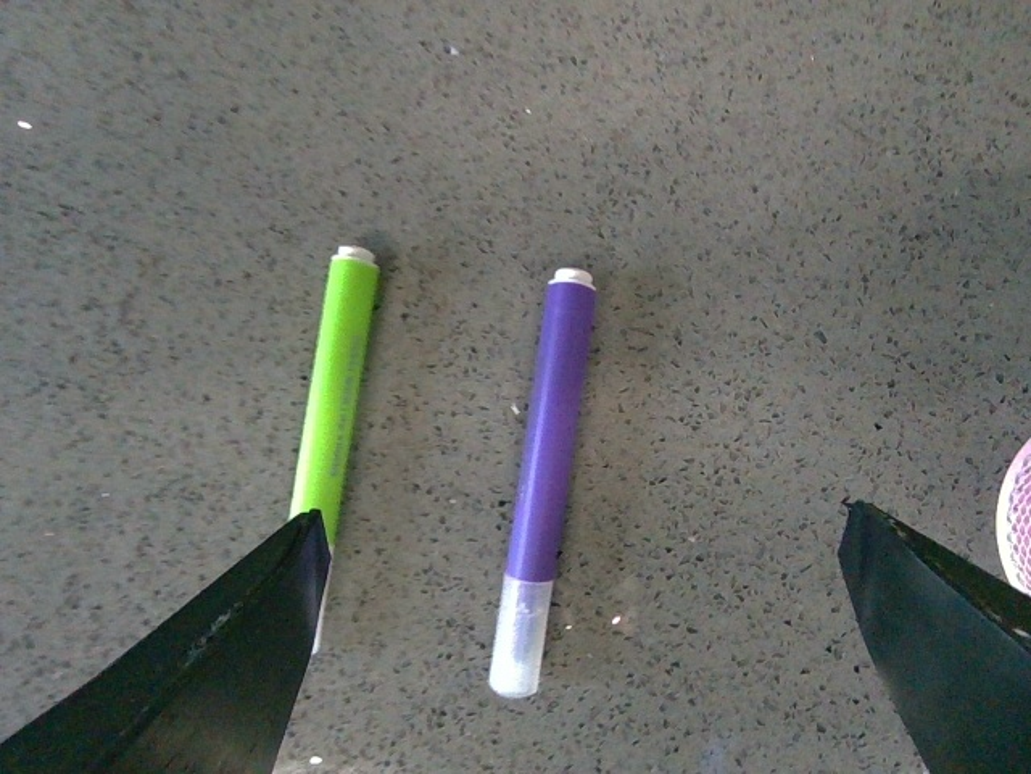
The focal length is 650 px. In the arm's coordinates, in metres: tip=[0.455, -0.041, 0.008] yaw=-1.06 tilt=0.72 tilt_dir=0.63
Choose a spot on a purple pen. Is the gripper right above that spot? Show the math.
Purple pen: pixel (532, 568)
Where the gripper would land: (573, 526)
Error right in the picture ~ -0.011 m
Error up in the picture ~ -0.012 m
Picture right, in the arm's axes = (cos(yaw), sin(yaw)) = (cos(-1.06), sin(-1.06)) = (0.489, -0.872)
Picture up, in the arm's axes = (-sin(yaw), cos(yaw)) = (0.872, 0.489)
Move = error right * picture right + error up * picture up = -0.011 * (0.489, -0.872) + (-0.012) * (0.872, 0.489) = (-0.016, 0.004) m
Target = tip + move = (0.455, -0.041) + (-0.016, 0.004) = (0.439, -0.037) m
Distance to move = sqrt((-0.016)**2 + 0.004**2) = 0.016 m
Lined up (within 0.02 m)? 0.016 < 0.02, so yes
